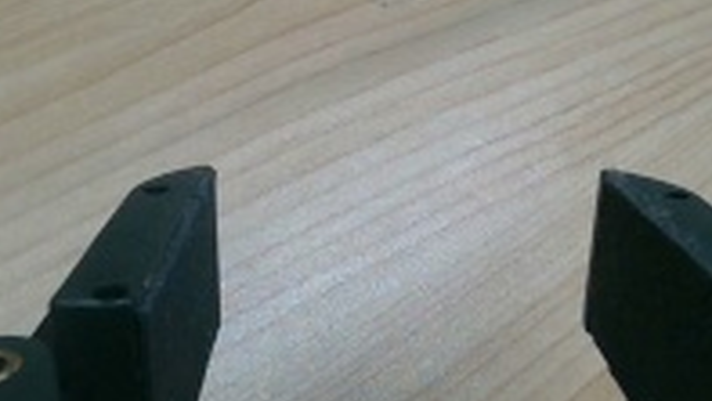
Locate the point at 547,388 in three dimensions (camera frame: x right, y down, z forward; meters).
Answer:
(0.034, 0.033, 0.141)

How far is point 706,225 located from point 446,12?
121mm

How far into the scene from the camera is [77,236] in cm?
14.1

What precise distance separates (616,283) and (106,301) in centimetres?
5.8

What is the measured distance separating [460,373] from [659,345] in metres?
0.060

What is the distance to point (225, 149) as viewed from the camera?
0.158 metres

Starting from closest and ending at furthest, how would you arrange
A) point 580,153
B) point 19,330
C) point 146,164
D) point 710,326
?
point 710,326, point 19,330, point 146,164, point 580,153

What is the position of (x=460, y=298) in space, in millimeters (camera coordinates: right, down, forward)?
(20, 18, 149)

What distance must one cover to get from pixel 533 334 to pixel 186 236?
0.277 feet

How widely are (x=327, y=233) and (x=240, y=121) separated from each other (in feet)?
0.103

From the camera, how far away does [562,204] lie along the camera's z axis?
6.54 inches

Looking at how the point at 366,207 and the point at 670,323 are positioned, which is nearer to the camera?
the point at 670,323

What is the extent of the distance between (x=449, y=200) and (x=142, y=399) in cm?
10.0

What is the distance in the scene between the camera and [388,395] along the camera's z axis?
13.6 centimetres

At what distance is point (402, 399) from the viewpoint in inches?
5.34

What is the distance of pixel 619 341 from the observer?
9.3 cm

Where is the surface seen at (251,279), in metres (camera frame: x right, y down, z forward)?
(-0.019, 0.015, 0.143)

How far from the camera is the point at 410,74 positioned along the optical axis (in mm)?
180

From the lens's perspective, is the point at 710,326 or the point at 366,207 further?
the point at 366,207

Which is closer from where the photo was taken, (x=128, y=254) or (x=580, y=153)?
(x=128, y=254)

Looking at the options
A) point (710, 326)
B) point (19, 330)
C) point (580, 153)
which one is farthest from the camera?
point (580, 153)

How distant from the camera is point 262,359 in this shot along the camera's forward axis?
5.32 inches

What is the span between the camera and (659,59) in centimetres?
19.8
